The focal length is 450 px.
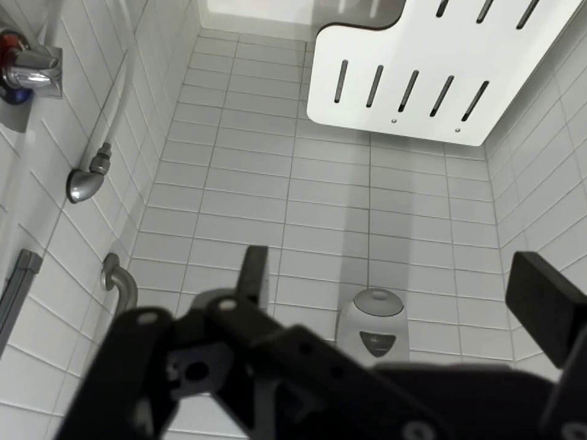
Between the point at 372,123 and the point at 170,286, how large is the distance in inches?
27.18

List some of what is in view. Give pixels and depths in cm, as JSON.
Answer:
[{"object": "hose fitting", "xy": [88, 176], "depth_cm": 81.5}, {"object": "valve handle", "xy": [33, 70], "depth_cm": 57.8}, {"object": "white soap dispenser", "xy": [377, 322], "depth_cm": 90.9}]

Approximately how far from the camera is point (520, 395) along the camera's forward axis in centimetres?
8.7

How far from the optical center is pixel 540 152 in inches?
40.15

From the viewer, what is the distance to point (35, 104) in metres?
0.645

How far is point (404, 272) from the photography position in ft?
3.643

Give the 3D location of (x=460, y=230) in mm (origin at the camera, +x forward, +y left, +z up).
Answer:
(1185, -447, -29)

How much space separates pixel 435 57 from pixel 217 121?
26.73 inches

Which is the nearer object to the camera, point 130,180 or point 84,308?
point 84,308

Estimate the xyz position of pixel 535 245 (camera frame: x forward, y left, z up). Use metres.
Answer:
(0.996, -0.548, -0.057)

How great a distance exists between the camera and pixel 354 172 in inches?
50.40

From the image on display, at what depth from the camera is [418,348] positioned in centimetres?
100.3

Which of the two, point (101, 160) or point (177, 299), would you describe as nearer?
point (101, 160)

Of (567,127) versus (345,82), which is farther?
(345,82)

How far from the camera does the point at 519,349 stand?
0.988 meters

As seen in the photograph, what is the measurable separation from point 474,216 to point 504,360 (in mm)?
388

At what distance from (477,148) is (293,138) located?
1.831 feet

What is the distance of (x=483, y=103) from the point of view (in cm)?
112.2
